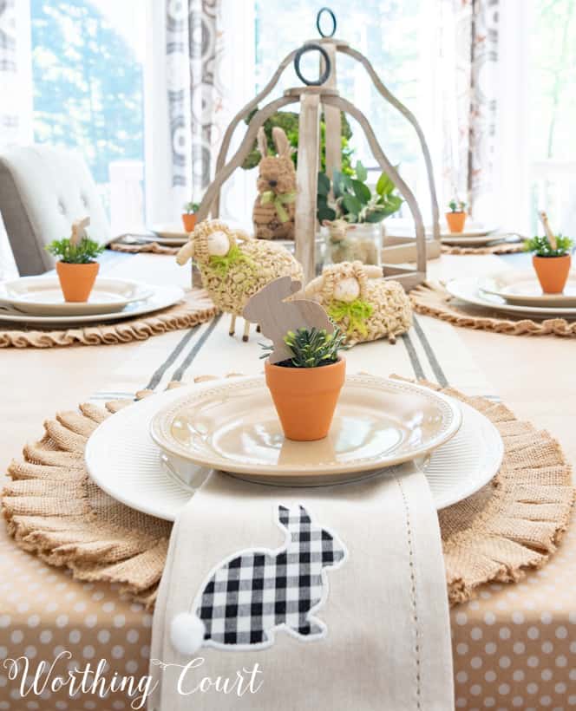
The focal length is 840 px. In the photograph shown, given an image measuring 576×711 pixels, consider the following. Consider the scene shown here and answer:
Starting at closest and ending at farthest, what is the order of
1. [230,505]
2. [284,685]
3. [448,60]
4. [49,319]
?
[284,685] < [230,505] < [49,319] < [448,60]

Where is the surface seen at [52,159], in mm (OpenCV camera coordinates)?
(-713, -595, 2535)

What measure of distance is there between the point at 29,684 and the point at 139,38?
4.05 meters

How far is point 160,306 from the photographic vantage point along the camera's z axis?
1.31 m

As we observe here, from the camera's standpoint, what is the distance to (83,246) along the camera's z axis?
52.1 inches

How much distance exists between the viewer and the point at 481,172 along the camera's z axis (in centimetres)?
399

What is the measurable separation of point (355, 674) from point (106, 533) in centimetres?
19

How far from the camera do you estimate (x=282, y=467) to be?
537mm

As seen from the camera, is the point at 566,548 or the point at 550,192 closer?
the point at 566,548

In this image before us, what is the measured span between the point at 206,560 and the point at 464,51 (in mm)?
3865

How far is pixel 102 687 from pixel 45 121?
410cm

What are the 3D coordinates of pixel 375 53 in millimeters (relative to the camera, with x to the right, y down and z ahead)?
(431, -1493, 4133)

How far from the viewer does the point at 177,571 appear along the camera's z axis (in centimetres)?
45

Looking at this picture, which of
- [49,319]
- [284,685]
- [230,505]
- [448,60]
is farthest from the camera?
[448,60]

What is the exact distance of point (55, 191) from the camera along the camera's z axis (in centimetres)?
246

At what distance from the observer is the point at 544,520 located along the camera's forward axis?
546 mm

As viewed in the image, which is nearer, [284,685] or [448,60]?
[284,685]

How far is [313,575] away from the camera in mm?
453

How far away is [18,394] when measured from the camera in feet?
3.03

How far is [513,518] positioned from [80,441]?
0.36 m

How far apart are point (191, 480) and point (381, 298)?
654mm

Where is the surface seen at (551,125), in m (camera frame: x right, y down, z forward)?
(1.32, -1.16, 4.21)
